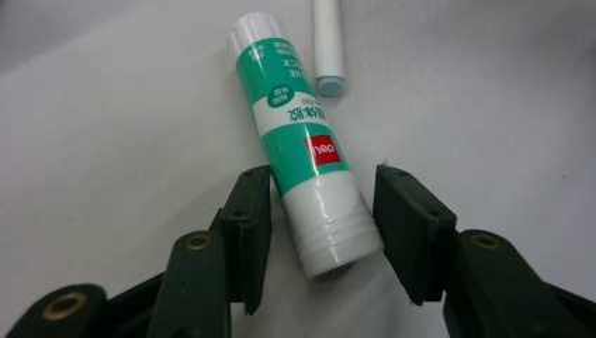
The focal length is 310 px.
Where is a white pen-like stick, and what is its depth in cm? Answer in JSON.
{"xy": [325, 71], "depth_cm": 12.7}
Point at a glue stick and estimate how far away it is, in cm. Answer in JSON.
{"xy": [336, 235], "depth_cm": 9.0}
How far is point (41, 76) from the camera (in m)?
0.129
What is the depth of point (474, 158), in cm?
12.8
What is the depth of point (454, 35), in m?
0.157
